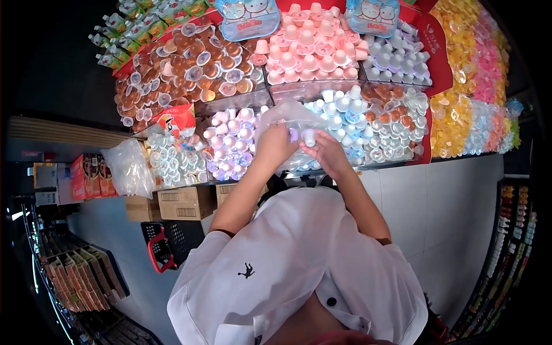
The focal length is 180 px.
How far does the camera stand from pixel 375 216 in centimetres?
38.0

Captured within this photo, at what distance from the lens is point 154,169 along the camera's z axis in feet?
2.115

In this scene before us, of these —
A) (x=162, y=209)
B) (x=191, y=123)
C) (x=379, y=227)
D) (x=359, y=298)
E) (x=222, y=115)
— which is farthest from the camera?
(x=162, y=209)

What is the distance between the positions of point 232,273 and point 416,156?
2.653 ft

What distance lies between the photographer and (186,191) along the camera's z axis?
0.959 metres

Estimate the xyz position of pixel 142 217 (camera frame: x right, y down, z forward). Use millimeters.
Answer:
(-908, 323, 944)

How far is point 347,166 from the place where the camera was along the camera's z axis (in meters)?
0.401

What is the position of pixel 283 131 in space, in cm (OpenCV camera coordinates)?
(2.3, -9.5, 42.3)

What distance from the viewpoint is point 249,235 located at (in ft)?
1.056

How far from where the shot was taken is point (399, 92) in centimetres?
43.3

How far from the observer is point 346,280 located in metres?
0.196

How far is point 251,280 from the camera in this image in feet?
0.700

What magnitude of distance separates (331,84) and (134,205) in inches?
57.33

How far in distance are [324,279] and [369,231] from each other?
251 mm

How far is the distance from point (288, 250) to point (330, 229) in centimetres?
9.4

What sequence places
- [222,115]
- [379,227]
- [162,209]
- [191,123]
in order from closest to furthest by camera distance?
[379,227] < [191,123] < [222,115] < [162,209]

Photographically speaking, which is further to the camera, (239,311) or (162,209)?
(162,209)

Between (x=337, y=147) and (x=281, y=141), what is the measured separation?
13.9cm

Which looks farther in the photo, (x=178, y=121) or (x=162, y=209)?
(x=162, y=209)

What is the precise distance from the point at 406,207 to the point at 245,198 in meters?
1.736

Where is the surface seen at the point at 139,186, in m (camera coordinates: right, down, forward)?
(-0.591, 0.070, 0.613)

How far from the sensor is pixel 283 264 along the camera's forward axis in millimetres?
233

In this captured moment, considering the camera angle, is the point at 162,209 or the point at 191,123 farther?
the point at 162,209
